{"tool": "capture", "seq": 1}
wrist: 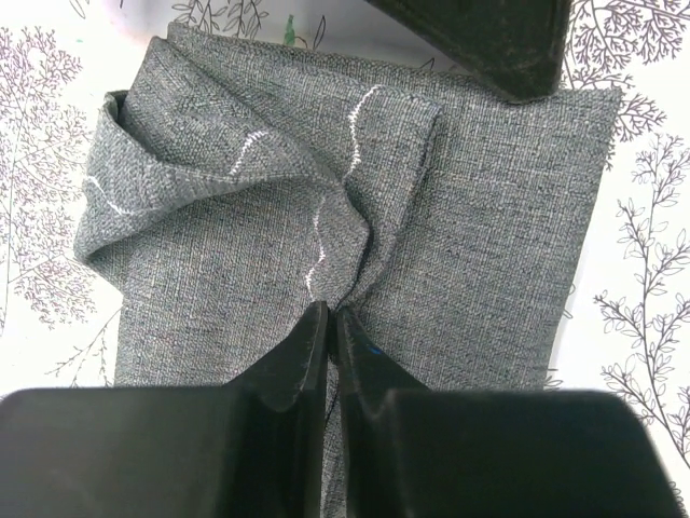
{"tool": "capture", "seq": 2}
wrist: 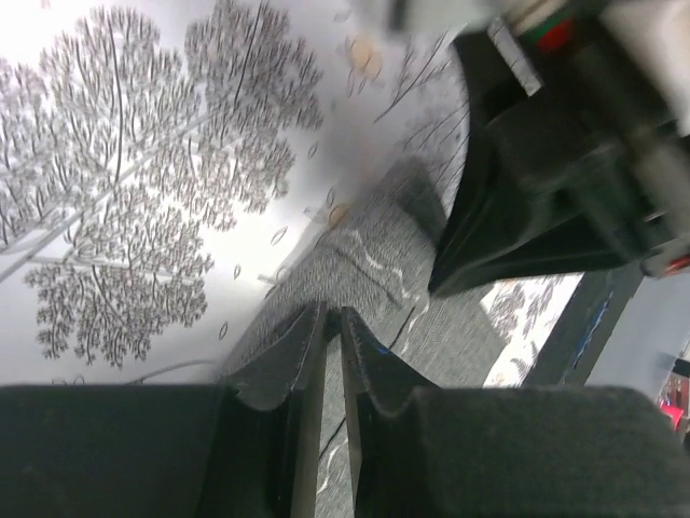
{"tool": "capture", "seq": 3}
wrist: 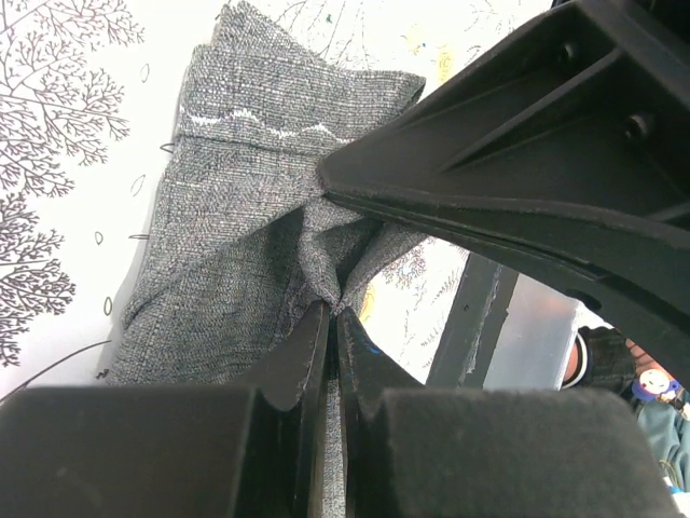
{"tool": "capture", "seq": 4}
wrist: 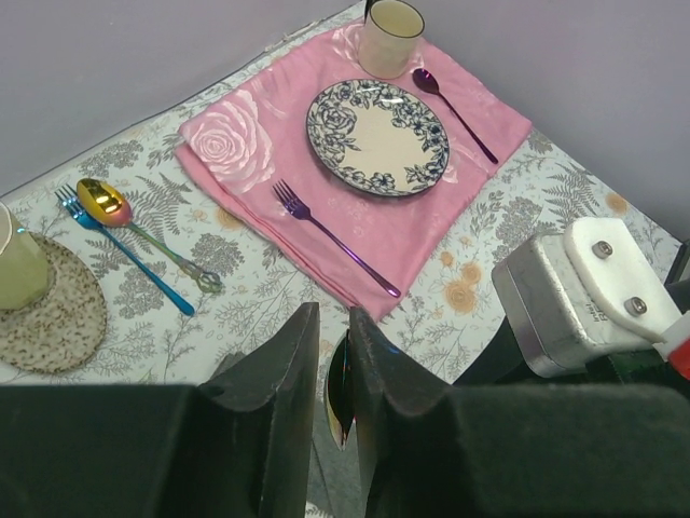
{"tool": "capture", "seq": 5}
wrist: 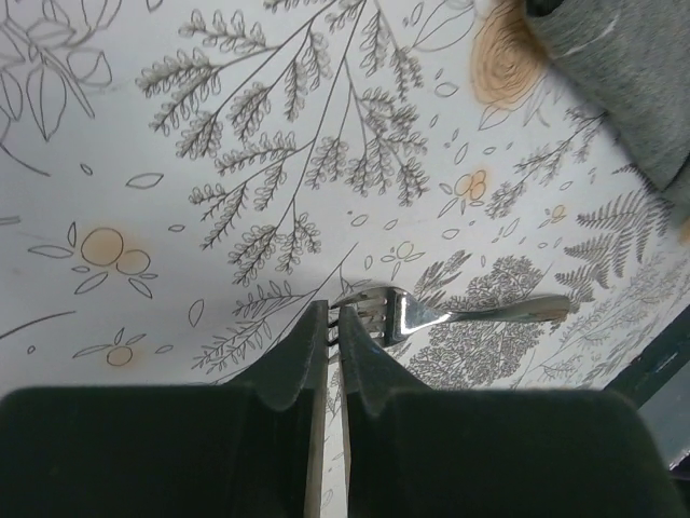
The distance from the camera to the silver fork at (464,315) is 219 millimeters.
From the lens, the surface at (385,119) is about 147 millimeters away.
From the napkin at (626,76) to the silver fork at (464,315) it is 124 millimeters.
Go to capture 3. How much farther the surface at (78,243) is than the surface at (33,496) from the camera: 90 millimeters.
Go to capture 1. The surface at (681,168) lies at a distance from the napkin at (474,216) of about 67 millimeters.
